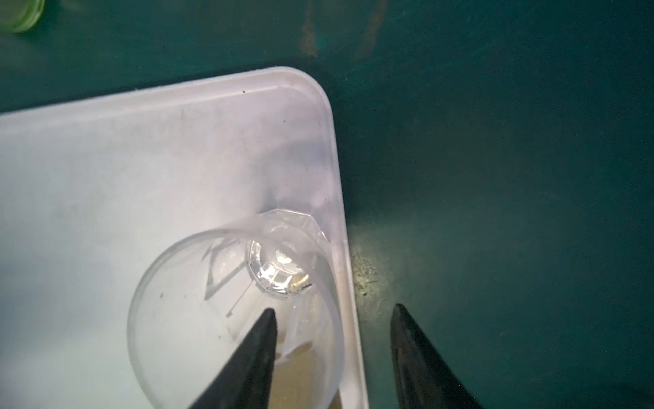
lens-to-point at (135,104) distance: 171 millimetres
the point at (111,36) depth estimate: 171 millimetres
further back: the point at (212,389) or the point at (99,35): the point at (99,35)
depth of the point at (245,279): 176 millimetres
depth reading for the point at (93,116): 174 millimetres
the point at (502,51) depth: 159 millimetres
Distance (the point at (93,116), the point at (99,35)): 56 millimetres
